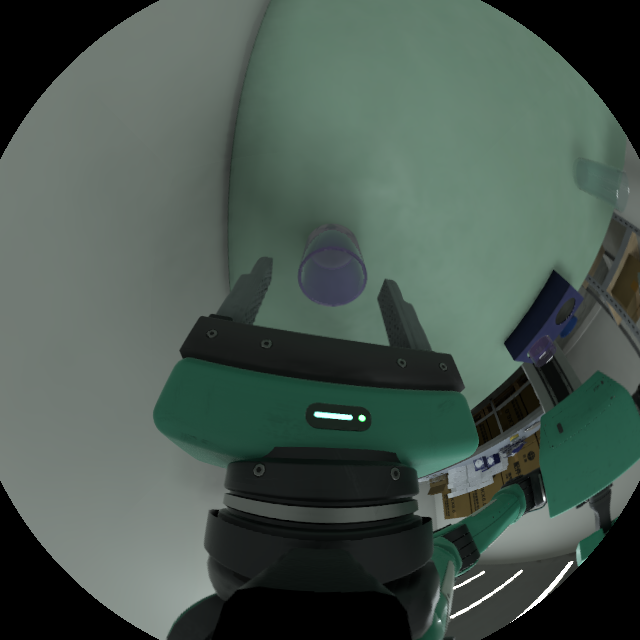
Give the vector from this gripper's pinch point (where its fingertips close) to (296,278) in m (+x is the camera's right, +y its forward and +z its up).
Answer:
(-0.033, 0.081, 0.016)

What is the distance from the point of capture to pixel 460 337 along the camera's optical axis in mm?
294

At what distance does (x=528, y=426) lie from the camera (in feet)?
3.264

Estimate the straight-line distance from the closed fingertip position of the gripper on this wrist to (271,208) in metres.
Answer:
0.099

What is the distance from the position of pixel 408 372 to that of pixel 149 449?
0.606ft

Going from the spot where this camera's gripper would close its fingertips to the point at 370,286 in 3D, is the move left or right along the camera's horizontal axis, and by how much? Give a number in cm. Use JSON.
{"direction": "right", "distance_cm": 5.3}

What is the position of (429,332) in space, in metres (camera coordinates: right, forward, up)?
(0.161, 0.289, -0.018)

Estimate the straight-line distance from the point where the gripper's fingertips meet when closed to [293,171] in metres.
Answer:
0.110

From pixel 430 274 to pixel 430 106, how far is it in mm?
188

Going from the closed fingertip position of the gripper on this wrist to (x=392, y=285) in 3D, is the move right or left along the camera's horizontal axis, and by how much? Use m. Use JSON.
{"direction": "right", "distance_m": 0.047}

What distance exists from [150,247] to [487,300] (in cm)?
37.6

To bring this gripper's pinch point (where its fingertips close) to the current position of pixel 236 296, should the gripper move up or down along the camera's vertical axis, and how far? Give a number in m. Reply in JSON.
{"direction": "down", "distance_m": 0.019}

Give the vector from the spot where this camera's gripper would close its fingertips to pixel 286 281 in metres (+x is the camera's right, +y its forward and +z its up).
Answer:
(-0.045, 0.084, 0.013)

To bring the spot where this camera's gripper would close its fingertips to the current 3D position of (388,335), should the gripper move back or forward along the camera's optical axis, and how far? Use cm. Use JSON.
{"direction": "back", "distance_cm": 2.7}

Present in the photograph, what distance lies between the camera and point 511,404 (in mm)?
1813

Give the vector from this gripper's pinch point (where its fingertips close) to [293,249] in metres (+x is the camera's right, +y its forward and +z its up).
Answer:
(-0.034, 0.058, 0.043)

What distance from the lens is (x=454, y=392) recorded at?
69mm

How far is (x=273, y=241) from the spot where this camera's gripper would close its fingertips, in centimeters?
9.1

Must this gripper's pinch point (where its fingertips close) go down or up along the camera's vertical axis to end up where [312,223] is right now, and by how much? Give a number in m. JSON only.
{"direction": "up", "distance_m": 0.064}

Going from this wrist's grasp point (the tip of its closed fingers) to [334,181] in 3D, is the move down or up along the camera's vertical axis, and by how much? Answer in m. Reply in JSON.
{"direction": "up", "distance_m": 0.096}
